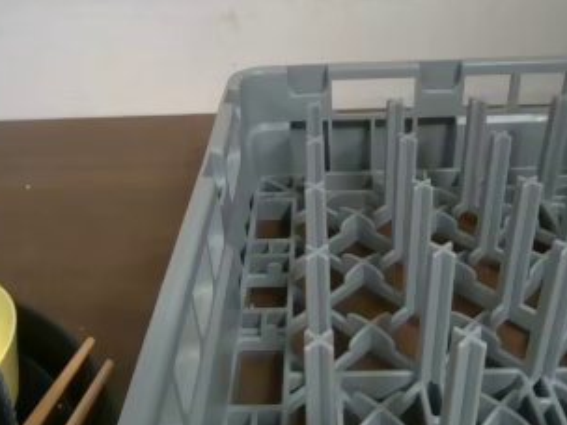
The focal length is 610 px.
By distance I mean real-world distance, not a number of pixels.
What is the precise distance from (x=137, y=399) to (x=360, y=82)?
0.357 m

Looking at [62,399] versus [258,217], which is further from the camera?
[258,217]

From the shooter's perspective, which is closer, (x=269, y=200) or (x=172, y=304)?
(x=172, y=304)

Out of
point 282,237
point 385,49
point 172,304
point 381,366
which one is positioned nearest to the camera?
point 172,304

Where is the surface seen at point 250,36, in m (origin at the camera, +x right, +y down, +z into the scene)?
(-0.032, -0.175, 0.595)

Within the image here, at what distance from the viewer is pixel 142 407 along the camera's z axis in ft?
0.450

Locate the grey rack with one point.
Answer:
(545,276)

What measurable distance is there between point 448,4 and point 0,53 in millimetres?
451

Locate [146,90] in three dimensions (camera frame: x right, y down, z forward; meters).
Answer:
(-0.142, -0.128, 0.629)

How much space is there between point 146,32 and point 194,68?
58mm

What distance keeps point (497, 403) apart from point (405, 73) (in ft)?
0.802

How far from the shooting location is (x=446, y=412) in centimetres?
23.4

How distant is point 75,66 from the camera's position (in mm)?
616

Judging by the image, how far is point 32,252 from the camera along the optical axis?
1.448 ft

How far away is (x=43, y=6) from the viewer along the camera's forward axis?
585 mm

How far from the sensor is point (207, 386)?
19.6 centimetres

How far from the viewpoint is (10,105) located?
644 millimetres

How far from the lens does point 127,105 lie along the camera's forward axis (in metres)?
0.639
